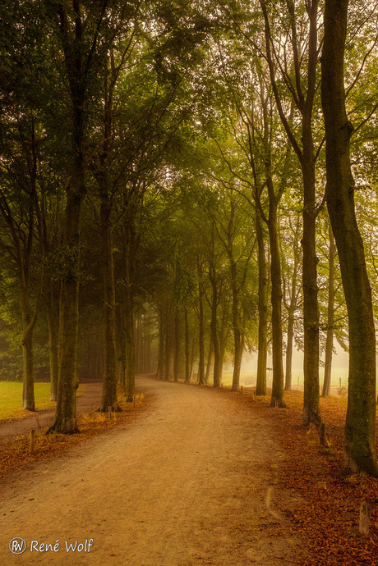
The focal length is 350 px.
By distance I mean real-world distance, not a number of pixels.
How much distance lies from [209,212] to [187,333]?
14819 millimetres

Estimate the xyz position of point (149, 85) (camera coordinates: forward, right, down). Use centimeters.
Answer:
(1659, -187, -928)

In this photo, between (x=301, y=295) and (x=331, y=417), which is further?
(x=301, y=295)

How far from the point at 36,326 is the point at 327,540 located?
100ft

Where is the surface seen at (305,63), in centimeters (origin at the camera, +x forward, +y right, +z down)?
(1398, 460, -869)

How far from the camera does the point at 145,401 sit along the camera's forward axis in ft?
69.9

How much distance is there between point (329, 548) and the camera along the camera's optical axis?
473 centimetres

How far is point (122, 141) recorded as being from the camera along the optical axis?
49.7ft

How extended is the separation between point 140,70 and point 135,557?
18.8 metres

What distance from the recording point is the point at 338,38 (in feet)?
24.3

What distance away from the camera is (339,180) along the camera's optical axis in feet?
24.3

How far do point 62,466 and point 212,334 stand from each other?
23.4m

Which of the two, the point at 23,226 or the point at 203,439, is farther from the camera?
the point at 23,226

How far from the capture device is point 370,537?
4.84 metres

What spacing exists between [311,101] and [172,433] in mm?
12003

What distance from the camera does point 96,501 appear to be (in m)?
6.45

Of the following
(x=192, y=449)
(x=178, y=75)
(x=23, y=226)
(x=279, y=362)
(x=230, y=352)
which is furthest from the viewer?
(x=230, y=352)

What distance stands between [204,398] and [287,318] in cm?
1134

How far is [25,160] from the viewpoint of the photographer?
1689cm

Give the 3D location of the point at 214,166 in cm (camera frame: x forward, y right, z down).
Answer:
(2312, 169, -766)

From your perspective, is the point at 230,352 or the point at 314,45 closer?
the point at 314,45

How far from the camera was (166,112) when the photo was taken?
52.4 feet

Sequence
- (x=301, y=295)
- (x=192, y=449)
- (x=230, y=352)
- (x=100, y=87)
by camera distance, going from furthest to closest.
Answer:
(x=230, y=352), (x=301, y=295), (x=100, y=87), (x=192, y=449)
